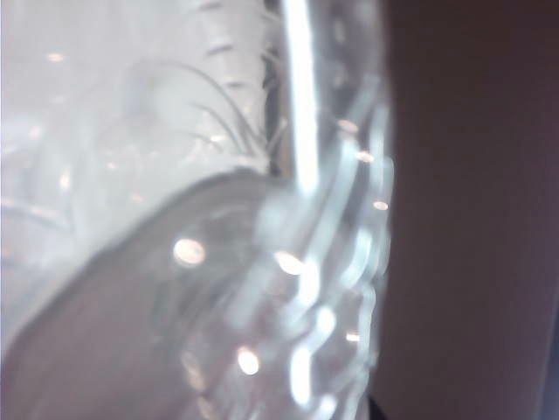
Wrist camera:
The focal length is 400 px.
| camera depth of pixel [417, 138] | 46.5 cm |
